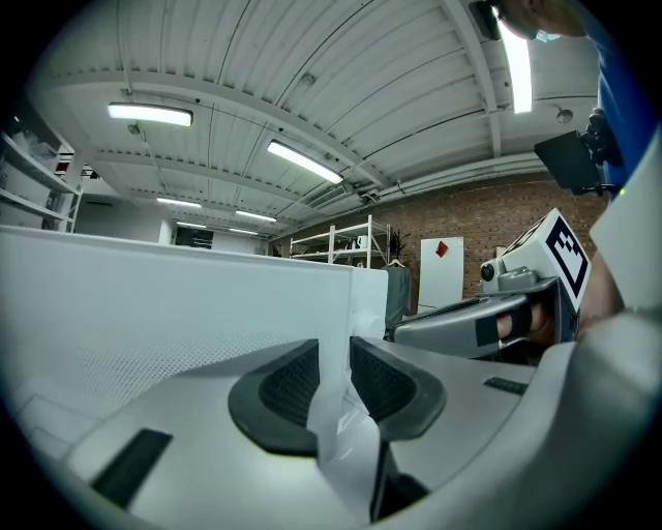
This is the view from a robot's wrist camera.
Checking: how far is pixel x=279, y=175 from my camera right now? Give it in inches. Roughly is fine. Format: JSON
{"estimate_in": 114}

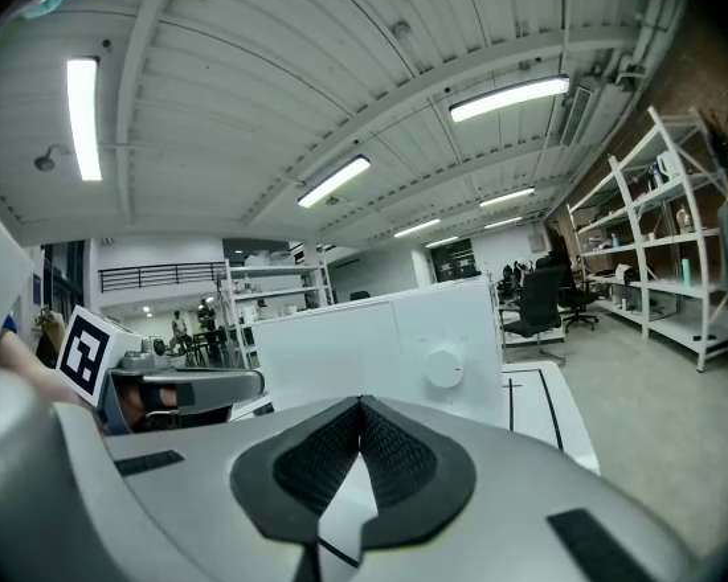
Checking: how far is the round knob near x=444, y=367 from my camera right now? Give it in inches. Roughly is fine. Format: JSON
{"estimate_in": 7}

